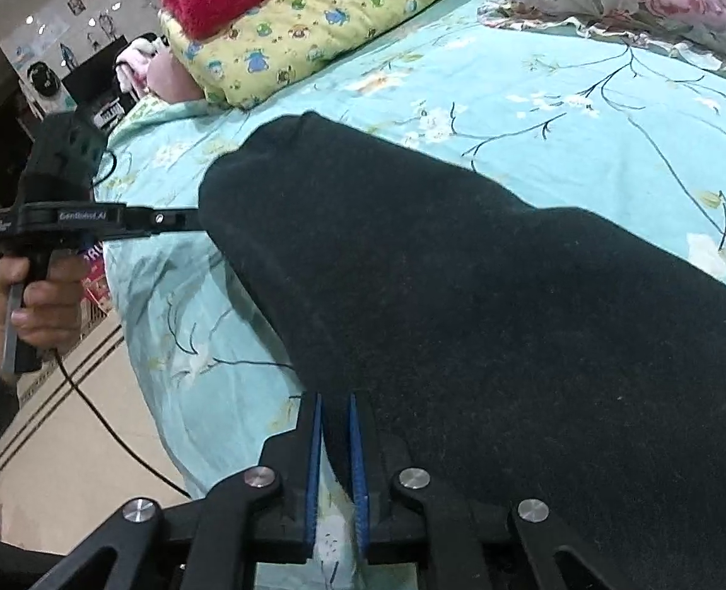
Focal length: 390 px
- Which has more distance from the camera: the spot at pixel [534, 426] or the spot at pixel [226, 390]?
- The spot at pixel [226, 390].
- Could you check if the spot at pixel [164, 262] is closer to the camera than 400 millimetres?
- Yes.
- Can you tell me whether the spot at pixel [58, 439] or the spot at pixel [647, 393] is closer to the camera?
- The spot at pixel [647, 393].
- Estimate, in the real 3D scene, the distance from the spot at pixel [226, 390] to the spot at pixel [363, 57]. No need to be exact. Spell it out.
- Four hundred sixty-six millimetres.
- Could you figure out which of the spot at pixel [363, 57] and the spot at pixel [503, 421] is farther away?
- The spot at pixel [363, 57].
